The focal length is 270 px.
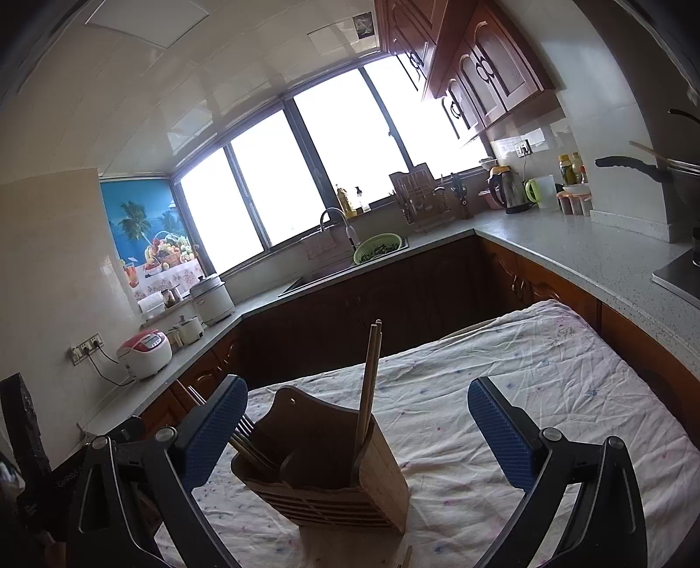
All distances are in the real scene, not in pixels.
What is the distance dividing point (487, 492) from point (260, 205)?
2354 mm

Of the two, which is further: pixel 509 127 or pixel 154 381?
pixel 509 127

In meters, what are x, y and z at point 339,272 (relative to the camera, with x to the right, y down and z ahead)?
(-0.090, -0.150, 1.471)

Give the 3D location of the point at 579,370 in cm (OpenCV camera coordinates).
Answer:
(32.6, 10.3, 28.1)

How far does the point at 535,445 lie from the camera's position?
59 millimetres

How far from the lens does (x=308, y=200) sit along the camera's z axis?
203.7 cm

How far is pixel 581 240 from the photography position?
1.759 feet

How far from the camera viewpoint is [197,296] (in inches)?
63.10

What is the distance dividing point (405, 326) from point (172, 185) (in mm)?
2496

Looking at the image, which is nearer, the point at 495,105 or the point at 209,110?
the point at 495,105

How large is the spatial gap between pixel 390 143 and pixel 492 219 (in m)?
1.052

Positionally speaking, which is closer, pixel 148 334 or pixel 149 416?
pixel 149 416

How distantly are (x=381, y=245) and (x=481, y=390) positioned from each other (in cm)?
160.8

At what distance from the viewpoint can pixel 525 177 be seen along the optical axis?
1311mm

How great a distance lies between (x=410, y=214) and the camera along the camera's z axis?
1.595 meters

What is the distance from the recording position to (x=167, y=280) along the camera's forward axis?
5.889 feet

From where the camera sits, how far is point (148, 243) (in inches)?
65.68

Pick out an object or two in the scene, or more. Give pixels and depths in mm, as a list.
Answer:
- holder (324, 472): 211 mm
